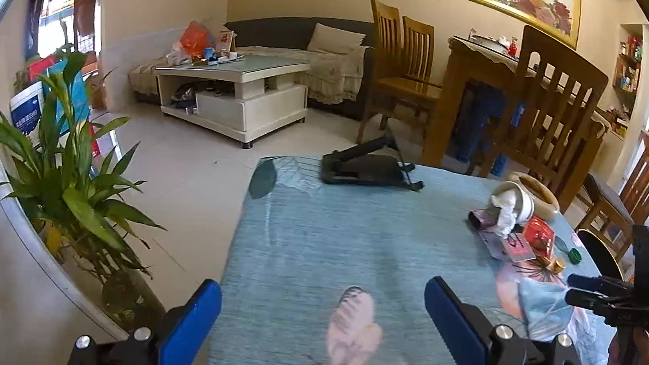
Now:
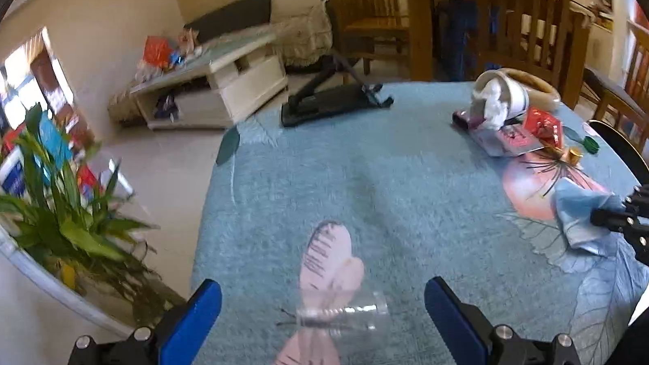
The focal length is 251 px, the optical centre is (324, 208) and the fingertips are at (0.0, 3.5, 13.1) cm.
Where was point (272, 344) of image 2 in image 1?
out of view
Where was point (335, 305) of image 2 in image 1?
[355, 361]
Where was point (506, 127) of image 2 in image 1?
[511, 235]
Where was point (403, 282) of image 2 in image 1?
[411, 350]
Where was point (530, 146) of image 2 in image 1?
[525, 256]
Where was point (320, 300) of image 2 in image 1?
[343, 354]
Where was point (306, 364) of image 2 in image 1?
out of view
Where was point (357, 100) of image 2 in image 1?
[392, 176]
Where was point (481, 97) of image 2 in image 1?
[498, 205]
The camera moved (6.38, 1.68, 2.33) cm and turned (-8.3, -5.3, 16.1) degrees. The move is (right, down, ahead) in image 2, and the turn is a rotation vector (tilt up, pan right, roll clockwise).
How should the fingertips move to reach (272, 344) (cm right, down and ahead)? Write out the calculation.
In image 1: out of view, so can't triangulate
Depth ≈ 14.9 cm
Right of the camera ≈ -3.5 cm
Down from the camera ≈ 9.2 cm
Offset = (right, down, depth) - fingertips = (-3.5, 9.2, 14.9) - (0.0, 3.5, 13.1) = (-3.5, 5.7, 1.8) cm
Between the fingers? no
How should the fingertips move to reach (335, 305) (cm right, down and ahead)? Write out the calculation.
In image 1: (355, 361)
Lens distortion: too large to triangulate
Depth ≈ 16.2 cm
Right of the camera ≈ 0.8 cm
Down from the camera ≈ 6.6 cm
Offset = (right, down, depth) - fingertips = (0.8, 6.6, 16.2) - (0.0, 3.5, 13.1) = (0.8, 3.1, 3.1) cm
Between the fingers? no
